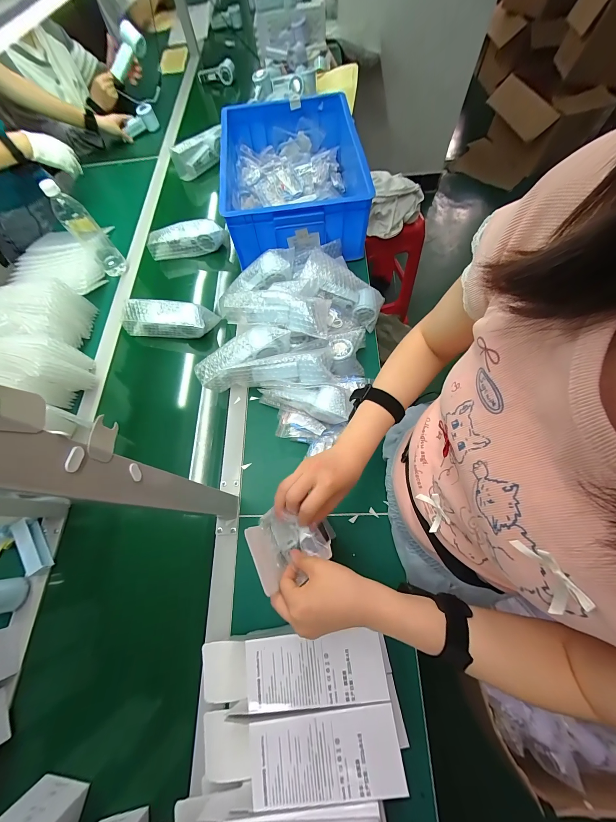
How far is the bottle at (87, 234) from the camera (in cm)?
70.9
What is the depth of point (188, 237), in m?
0.769
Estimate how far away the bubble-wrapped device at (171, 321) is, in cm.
68.8
